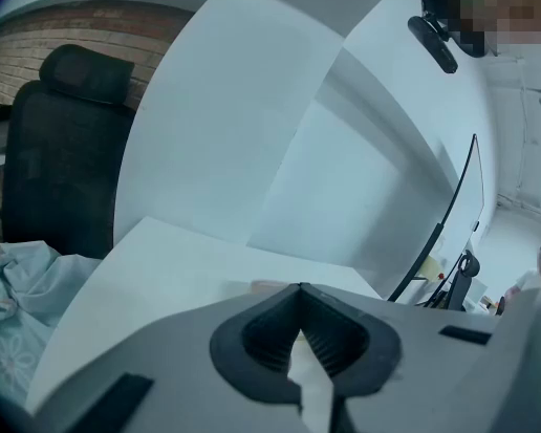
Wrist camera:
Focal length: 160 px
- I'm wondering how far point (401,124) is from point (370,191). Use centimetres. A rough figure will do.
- Estimated: 37 cm.
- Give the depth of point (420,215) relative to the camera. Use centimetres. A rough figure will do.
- Roughly 89 cm from the viewpoint.
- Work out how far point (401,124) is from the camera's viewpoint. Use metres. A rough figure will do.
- Around 0.51 m.
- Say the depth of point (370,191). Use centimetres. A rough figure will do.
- Close to 71 cm.
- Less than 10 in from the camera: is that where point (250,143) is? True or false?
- false
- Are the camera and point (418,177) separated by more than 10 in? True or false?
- true
